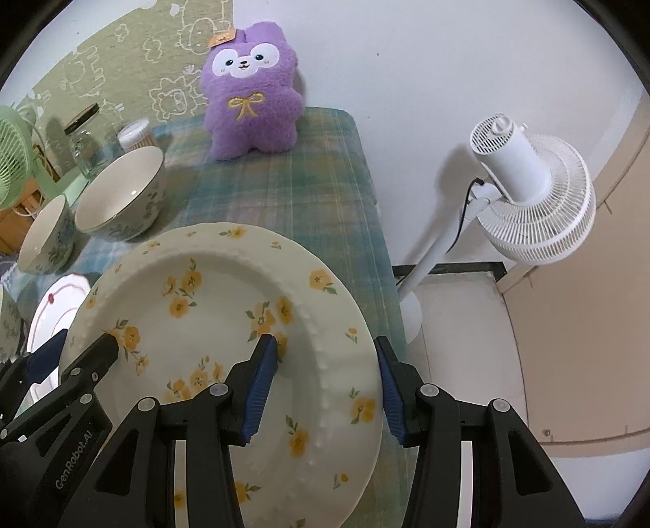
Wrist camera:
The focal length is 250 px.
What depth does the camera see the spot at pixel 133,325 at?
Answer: 13.1 centimetres
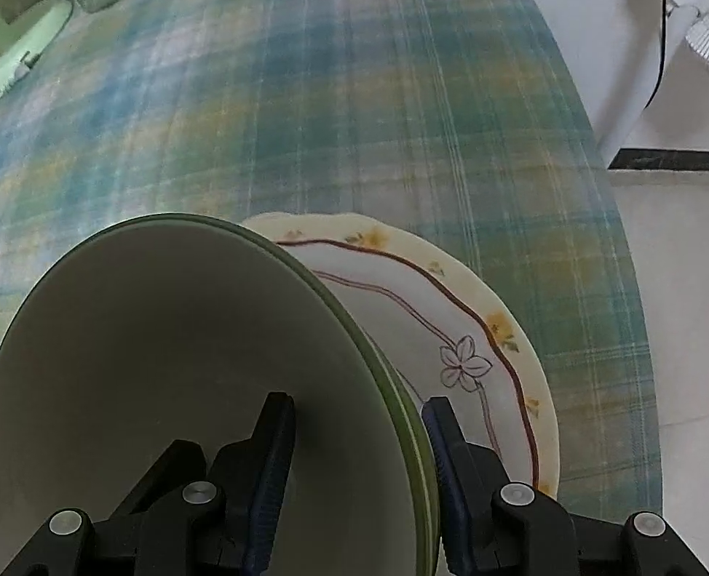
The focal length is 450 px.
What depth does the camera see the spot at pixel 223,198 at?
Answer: 25.7 centimetres
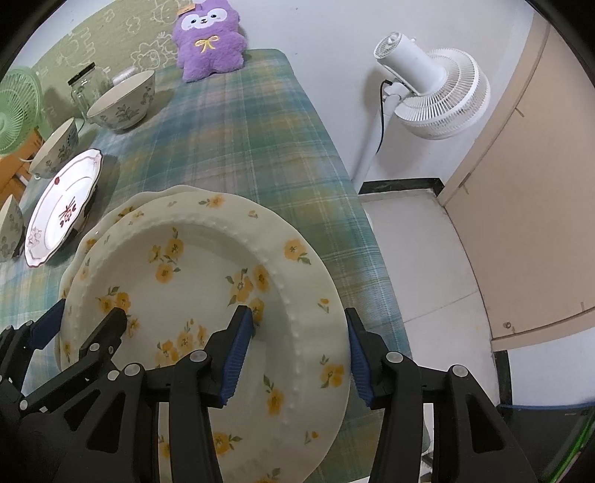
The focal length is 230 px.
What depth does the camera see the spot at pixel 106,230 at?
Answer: 13.5 centimetres
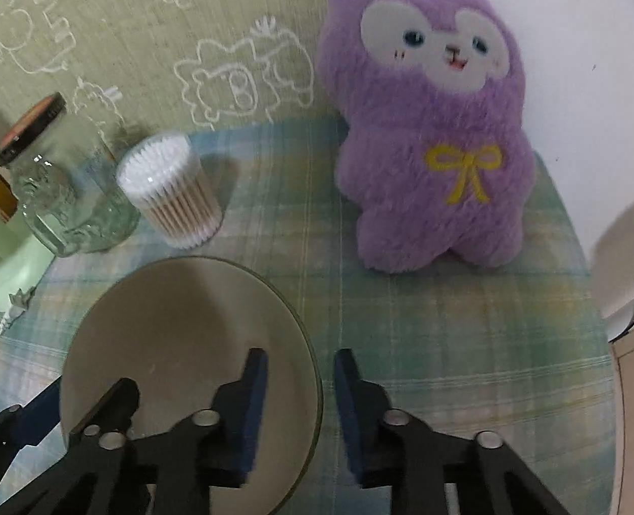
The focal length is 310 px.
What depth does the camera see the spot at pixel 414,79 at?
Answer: 13.3 centimetres
